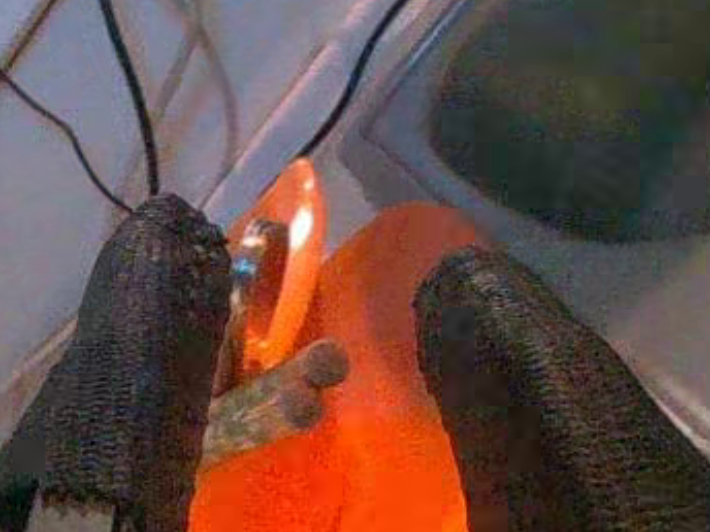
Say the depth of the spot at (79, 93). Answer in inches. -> 20.8 in
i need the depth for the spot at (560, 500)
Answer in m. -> 0.070 m
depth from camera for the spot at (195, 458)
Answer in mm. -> 82 mm
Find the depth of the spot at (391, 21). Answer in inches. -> 21.7 in
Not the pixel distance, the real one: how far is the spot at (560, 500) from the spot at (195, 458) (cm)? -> 3.4 cm
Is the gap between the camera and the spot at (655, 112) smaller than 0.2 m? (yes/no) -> no
